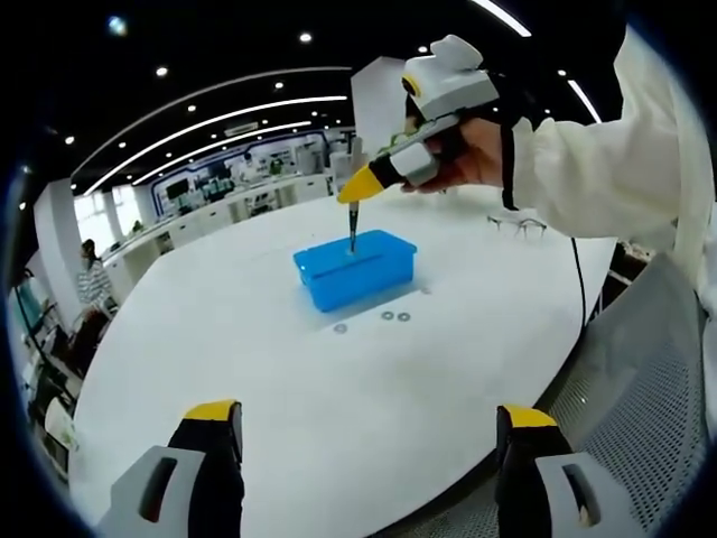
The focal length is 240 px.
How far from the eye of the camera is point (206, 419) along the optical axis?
70 millimetres

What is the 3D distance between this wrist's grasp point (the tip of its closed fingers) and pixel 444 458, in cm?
9.5

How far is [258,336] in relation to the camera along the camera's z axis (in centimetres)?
28.6

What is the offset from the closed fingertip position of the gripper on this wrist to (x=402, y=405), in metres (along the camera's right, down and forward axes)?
(0.023, 0.044, 0.080)

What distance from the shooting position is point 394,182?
188 millimetres

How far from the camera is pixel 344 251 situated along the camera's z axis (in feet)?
1.349

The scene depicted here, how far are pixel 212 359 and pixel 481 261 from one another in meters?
0.460

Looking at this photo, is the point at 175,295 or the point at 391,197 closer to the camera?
the point at 175,295

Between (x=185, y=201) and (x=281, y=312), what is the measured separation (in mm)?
5702

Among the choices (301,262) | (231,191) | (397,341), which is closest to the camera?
(397,341)

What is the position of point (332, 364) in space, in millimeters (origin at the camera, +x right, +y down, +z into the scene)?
(-44, 78, 242)

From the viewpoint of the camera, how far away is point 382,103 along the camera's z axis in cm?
256.3

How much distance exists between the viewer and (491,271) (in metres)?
0.370

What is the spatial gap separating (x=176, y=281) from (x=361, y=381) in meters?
0.593

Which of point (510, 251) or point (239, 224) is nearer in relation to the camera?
point (510, 251)

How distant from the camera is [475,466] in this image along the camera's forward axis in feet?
0.443

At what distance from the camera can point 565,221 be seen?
0.167 meters

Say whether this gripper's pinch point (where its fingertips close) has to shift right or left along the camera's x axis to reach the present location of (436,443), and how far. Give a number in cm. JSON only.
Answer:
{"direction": "right", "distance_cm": 4.7}

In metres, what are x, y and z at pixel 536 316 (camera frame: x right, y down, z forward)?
(0.219, 0.034, 0.265)

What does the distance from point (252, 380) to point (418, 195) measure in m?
0.924

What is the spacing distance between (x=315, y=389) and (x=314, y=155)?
136.17 inches

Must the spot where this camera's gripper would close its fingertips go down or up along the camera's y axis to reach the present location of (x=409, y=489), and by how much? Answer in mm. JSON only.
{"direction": "down", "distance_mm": 87}

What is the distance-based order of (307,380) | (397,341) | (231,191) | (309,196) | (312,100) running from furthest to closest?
(231,191), (312,100), (309,196), (397,341), (307,380)

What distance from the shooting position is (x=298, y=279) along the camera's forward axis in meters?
0.406

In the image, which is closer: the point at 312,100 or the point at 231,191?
the point at 312,100

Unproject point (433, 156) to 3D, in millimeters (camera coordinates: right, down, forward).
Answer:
(49, -112, 169)

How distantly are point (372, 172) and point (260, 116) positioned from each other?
5.820 metres
